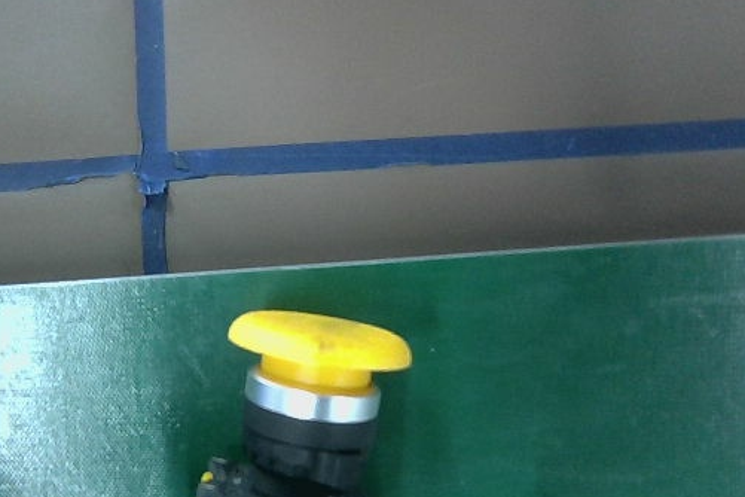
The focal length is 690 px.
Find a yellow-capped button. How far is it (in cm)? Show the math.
Position in the image: (326, 354)
Edges: (229, 335), (403, 368)
Size in pixels = sqrt((403 - 229)**2 + (368 - 335)**2) = 177 px
Physical size ~ 4.2 cm
Distance = focal length * physical size / size in pixels = 690 * 4.2 / 177 = 16.4 cm
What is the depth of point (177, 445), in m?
0.17
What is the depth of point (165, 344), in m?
0.17
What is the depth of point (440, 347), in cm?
17.2
